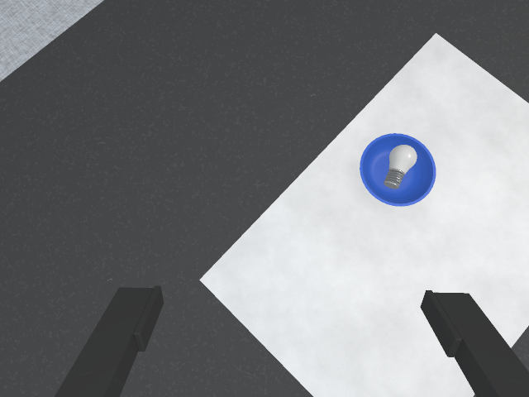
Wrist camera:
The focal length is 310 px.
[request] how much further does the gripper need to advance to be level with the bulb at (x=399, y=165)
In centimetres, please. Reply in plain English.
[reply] Moving straight along its axis, the tool tip reaches the level of the bulb at (x=399, y=165) after 22.0cm.
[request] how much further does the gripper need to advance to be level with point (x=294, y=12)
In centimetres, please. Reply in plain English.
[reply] Moving straight along its axis, the tool tip reaches the level of point (x=294, y=12) after 37.3cm.
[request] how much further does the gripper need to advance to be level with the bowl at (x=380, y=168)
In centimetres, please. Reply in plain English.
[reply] Moving straight along its axis, the tool tip reaches the level of the bowl at (x=380, y=168) after 24.2cm.
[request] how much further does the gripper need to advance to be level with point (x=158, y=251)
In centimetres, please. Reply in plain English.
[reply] Moving straight along its axis, the tool tip reaches the level of point (x=158, y=251) after 18.7cm.
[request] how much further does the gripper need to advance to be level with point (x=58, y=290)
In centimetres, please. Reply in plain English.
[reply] Moving straight along its axis, the tool tip reaches the level of point (x=58, y=290) after 16.1cm.
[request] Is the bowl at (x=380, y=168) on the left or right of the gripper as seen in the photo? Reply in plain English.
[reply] Compared with the jaws, the bowl at (x=380, y=168) is off to the right.
